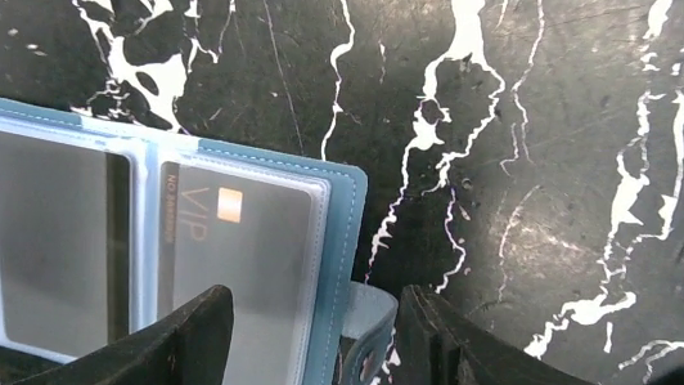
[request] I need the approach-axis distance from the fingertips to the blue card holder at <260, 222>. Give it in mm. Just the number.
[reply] 30
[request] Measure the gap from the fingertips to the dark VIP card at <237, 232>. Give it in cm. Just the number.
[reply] 4.0
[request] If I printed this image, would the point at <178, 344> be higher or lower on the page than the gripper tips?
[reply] lower
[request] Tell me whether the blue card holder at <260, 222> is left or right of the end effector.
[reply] left
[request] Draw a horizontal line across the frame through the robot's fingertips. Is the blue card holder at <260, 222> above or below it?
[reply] above
